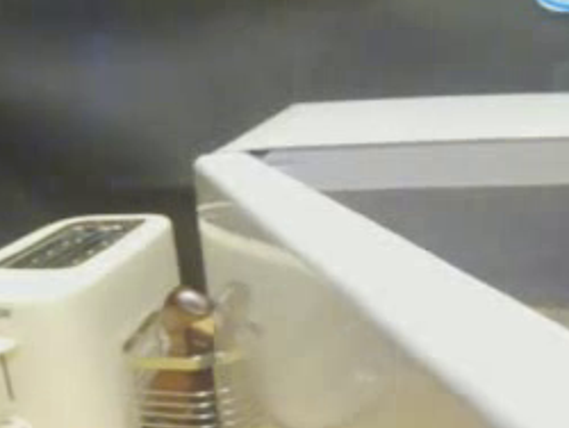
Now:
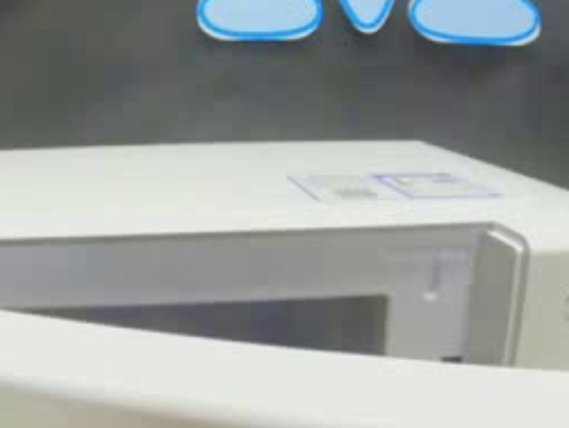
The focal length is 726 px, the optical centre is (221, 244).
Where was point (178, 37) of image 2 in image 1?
[522, 10]
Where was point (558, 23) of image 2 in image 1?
out of view
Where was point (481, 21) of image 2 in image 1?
out of view
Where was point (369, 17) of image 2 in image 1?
out of view
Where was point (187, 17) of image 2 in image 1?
out of view
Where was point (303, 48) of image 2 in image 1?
out of view
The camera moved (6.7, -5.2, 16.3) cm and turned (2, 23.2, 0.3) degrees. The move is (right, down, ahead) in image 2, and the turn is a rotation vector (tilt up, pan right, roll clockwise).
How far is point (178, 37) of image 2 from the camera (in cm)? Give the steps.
Match in image 1: (522, 10)
Lens distortion: too large to triangulate
Depth by eye ≈ 65.3 cm
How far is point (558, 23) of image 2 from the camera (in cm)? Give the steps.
Match in image 1: out of view, so can't triangulate
Depth by eye ≈ 70.6 cm
